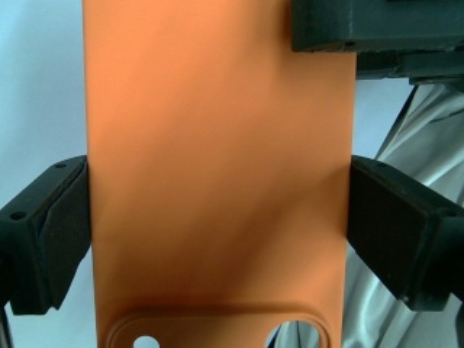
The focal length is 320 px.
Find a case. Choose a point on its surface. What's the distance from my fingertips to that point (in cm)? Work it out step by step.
Where the fingertips would meet: pixel (225, 179), depth ~ 11.2 cm
Case: pixel (216, 145), depth ~ 8.1 cm
Forward = object depth - fingertip depth = 8.1 - 11.2 = -3.1 cm
Right of the fingertips ~ -0.5 cm
Down from the fingertips ~ -0.9 cm
Straight-line distance = sqrt(forward**2 + right**2 + down**2) = sqrt((-3.1)**2 + (-0.5)**2 + (-0.9)**2) = 3.3 cm
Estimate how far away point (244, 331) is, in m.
0.085
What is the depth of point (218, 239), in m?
0.084
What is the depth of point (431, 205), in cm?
6.3
